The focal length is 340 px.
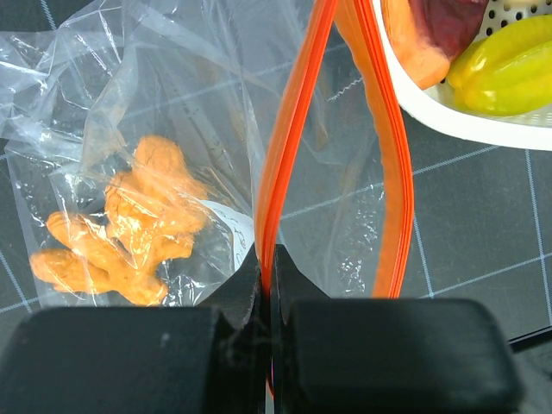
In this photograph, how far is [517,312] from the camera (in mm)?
302

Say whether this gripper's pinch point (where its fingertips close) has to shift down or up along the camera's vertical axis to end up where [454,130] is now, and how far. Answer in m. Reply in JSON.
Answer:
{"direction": "up", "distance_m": 0.060}

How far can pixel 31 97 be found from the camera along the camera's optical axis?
0.765 ft

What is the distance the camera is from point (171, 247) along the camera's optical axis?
0.249 m

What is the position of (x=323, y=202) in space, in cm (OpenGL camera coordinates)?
(3.6, 0.5, -26.6)

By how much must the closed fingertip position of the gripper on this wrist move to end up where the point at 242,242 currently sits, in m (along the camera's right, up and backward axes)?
(-0.023, -0.008, -0.111)

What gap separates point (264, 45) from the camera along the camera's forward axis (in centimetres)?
23.9

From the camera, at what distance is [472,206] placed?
278 millimetres

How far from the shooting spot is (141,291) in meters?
0.248

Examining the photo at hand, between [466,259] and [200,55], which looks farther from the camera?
[466,259]

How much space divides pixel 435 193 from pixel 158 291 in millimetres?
230

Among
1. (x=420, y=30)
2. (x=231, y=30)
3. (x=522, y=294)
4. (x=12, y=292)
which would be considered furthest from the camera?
(x=522, y=294)

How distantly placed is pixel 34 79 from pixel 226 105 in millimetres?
132

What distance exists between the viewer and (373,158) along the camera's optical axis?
10.33 inches

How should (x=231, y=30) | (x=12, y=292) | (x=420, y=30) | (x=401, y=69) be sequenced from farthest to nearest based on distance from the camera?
(x=12, y=292)
(x=231, y=30)
(x=420, y=30)
(x=401, y=69)

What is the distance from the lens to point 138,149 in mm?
243

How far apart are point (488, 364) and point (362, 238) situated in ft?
0.818

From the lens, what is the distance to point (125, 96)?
0.783 feet

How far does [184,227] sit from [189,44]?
13.0cm

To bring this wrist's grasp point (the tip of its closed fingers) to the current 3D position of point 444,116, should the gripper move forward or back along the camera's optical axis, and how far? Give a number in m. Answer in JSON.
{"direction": "forward", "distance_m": 0.027}

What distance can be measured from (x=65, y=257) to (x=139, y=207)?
0.066m

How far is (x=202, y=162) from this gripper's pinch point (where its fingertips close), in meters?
0.124

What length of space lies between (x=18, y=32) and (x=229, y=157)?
16.3 centimetres

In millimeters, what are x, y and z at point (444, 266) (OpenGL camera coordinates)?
(143, -49, -286)

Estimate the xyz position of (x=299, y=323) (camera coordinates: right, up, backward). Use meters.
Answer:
(0.002, -0.012, -0.034)

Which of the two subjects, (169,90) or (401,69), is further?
(169,90)

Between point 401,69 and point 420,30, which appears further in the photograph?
point 420,30
